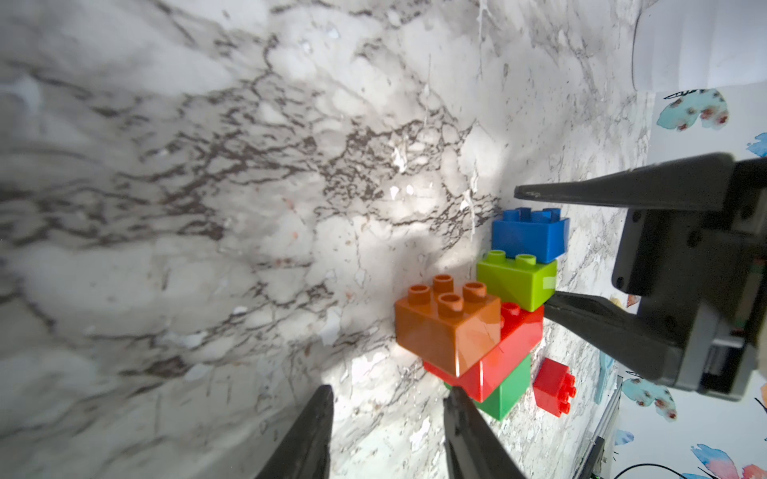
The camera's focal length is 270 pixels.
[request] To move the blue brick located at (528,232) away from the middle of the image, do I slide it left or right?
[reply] right
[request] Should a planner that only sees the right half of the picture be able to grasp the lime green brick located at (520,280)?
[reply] yes
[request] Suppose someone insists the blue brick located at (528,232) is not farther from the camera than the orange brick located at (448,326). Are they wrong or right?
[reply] wrong
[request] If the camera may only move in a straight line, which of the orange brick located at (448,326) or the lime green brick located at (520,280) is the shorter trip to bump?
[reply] the orange brick
